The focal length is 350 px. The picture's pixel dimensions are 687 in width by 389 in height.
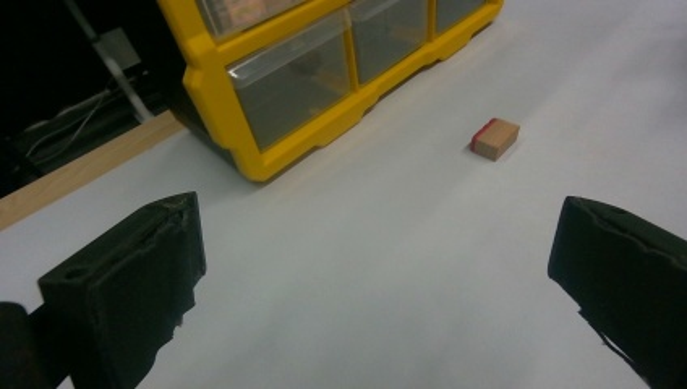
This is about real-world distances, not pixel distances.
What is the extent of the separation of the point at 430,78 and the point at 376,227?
0.21 meters

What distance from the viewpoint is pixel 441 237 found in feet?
0.82

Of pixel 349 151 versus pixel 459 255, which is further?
pixel 349 151

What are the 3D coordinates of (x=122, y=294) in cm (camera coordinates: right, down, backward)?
(-3.8, 1.7, -6.0)

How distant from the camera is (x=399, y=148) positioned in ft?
1.05

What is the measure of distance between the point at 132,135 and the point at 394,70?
32.2 cm

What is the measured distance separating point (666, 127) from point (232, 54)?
1.141 feet

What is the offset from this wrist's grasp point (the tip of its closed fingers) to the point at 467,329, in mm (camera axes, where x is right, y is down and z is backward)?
(63, 72, -92)

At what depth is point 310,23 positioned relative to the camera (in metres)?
0.27

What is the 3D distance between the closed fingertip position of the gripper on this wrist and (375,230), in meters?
0.15

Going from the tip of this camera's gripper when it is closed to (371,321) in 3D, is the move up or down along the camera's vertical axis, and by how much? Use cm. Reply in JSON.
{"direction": "down", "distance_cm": 7.1}

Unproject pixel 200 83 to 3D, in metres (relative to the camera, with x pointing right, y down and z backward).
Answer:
(-0.091, -0.070, -0.221)

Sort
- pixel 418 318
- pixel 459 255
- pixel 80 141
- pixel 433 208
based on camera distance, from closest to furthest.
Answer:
pixel 418 318
pixel 459 255
pixel 433 208
pixel 80 141

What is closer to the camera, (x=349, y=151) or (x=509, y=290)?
(x=509, y=290)

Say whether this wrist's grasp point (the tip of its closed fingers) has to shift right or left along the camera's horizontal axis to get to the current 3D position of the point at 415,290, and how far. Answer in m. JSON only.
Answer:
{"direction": "right", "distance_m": 0.037}

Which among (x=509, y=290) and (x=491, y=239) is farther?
(x=491, y=239)

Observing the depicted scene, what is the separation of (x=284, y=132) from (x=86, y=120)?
5.985 feet

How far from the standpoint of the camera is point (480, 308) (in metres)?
0.21

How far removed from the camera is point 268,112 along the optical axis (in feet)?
0.93

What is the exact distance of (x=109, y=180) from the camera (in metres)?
0.34

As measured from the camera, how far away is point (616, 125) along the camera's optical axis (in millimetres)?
298

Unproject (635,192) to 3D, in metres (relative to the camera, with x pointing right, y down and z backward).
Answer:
(0.210, -0.002, -0.251)

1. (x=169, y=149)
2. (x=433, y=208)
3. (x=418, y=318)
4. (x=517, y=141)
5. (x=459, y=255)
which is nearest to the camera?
(x=418, y=318)

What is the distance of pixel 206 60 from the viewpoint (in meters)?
0.22

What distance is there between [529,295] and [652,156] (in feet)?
0.55

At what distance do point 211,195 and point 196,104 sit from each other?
0.327ft

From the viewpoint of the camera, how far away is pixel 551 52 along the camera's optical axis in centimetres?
38.9
